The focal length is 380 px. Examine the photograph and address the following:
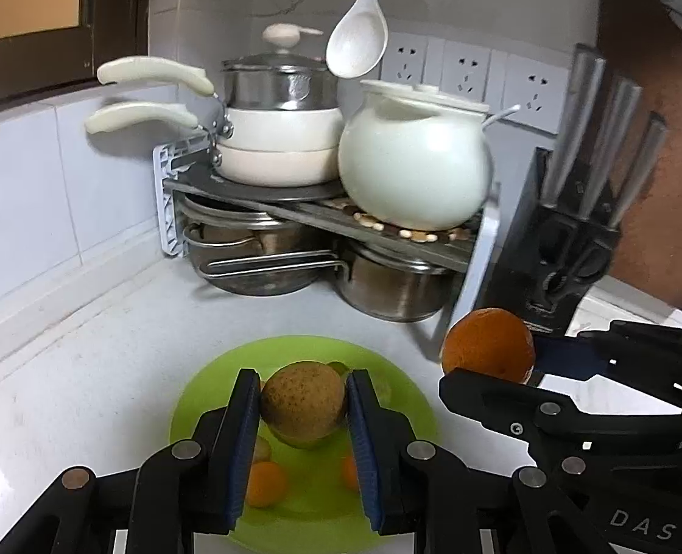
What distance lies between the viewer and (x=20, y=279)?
30.3 cm

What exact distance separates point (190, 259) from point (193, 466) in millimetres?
473

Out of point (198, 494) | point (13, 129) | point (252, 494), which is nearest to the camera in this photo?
point (198, 494)

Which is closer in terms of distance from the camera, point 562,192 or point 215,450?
point 215,450

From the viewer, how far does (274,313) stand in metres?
0.43

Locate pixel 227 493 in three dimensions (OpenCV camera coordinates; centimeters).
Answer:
(-2.3, 4.6, 6.7)

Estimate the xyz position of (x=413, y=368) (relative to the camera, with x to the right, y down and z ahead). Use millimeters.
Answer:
(78, 95, 382)

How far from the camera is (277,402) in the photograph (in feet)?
0.36

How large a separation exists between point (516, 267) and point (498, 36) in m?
0.30

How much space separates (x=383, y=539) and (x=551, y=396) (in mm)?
174

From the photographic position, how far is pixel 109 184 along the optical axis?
388 millimetres

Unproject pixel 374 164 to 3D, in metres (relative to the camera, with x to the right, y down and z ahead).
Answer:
(0.030, -0.098, 0.316)

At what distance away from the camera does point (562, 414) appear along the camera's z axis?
98 mm

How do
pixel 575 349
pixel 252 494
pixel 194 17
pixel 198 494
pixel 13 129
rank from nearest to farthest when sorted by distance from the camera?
1. pixel 198 494
2. pixel 575 349
3. pixel 252 494
4. pixel 13 129
5. pixel 194 17

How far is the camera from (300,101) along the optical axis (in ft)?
1.23

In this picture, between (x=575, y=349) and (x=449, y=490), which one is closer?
(x=449, y=490)

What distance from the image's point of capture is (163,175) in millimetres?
428

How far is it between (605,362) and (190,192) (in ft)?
1.40

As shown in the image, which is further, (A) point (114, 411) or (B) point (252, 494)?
(A) point (114, 411)

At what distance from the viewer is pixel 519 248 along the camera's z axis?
31.7cm

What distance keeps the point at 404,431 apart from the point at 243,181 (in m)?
0.37

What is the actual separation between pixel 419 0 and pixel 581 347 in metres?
0.47

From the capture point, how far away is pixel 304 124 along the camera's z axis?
37.6cm
